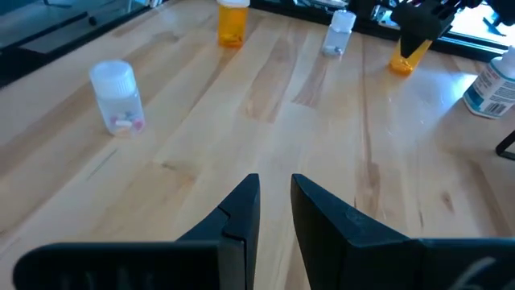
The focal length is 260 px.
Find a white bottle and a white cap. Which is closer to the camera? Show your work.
White bottle: pixel (344, 17), depth ≈ 37.8 cm
White cap: pixel (111, 73), depth ≈ 20.6 cm
Depths: 20.6 < 37.8
Answer: white cap
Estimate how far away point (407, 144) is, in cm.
28.0
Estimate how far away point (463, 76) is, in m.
0.42
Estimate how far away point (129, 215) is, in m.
0.18
